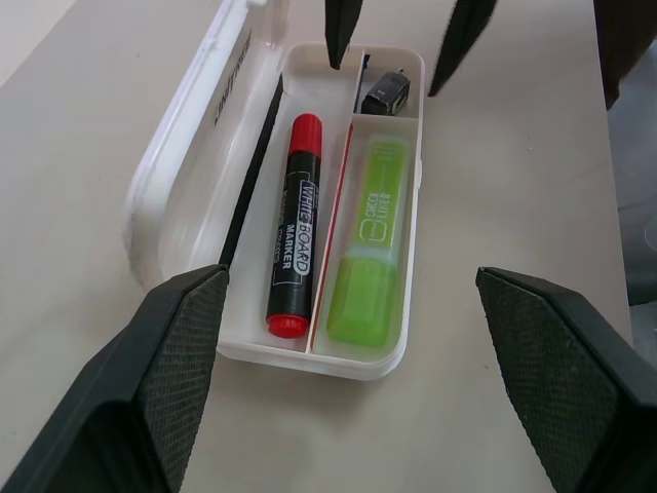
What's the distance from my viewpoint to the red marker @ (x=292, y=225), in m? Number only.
0.179
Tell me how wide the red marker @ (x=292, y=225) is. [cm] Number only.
1.6
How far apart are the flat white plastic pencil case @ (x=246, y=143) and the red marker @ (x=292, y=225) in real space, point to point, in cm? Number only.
7.1
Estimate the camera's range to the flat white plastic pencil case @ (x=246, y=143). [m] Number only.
0.222
